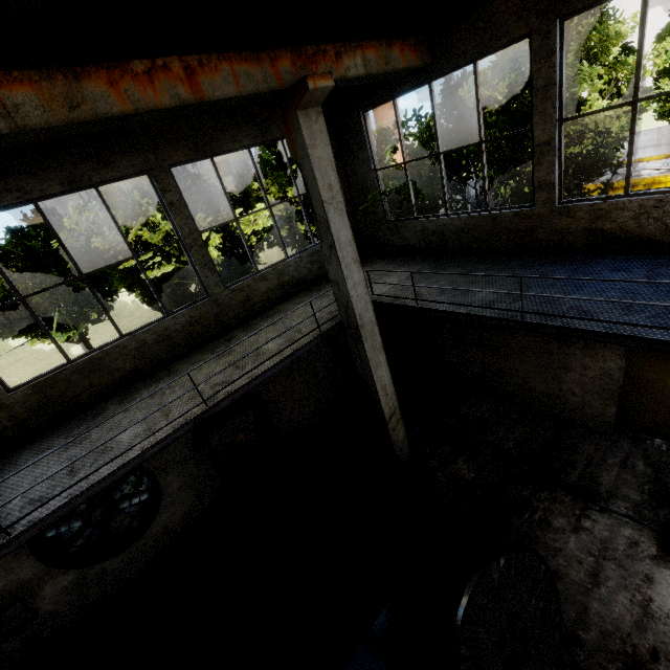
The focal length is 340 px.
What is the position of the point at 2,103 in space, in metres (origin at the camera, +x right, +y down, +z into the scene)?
(-2.94, -2.05, 2.96)

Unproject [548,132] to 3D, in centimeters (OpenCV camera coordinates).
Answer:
(352, -335, 554)

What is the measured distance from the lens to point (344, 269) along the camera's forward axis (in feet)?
19.1

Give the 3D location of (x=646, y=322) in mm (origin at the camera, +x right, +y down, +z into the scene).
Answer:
(3730, -144, 4012)

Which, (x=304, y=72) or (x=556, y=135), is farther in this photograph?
(x=556, y=135)

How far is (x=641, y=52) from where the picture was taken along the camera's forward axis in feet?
14.6

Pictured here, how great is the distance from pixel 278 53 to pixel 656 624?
30.7 ft

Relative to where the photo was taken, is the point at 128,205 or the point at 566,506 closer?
the point at 566,506

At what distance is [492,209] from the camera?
6.87 metres

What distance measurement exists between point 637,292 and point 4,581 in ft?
37.0

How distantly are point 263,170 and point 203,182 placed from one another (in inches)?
259

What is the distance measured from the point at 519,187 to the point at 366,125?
470 cm

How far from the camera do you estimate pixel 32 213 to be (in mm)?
16906

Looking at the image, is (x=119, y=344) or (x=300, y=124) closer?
(x=300, y=124)

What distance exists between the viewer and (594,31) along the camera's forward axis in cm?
1038

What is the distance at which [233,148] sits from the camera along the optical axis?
7168 millimetres

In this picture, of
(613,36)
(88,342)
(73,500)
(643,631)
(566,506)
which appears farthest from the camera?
(88,342)

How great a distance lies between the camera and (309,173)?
5180mm

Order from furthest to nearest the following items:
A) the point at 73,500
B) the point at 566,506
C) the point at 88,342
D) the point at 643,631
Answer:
1. the point at 88,342
2. the point at 566,506
3. the point at 643,631
4. the point at 73,500

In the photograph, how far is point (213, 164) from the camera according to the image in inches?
277

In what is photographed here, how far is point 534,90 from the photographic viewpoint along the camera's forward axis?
540cm

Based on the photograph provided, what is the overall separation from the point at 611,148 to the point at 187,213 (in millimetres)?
11522

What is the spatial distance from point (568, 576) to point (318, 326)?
19.1ft
